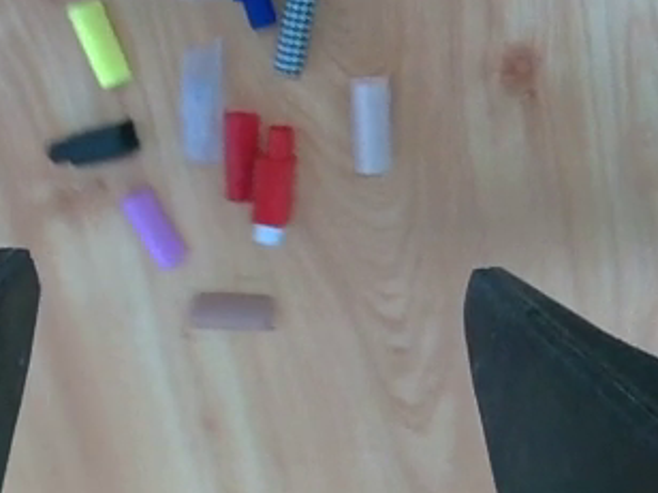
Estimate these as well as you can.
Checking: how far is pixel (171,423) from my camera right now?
~371 mm
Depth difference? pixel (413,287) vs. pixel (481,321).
~181 mm
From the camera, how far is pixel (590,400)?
~98 mm
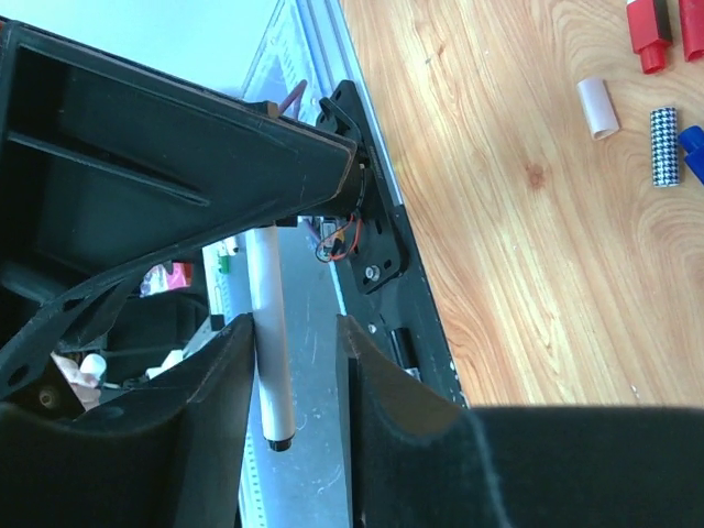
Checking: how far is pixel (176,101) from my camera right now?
~110 mm
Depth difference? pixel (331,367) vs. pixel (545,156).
~215 mm
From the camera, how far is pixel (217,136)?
~114 mm
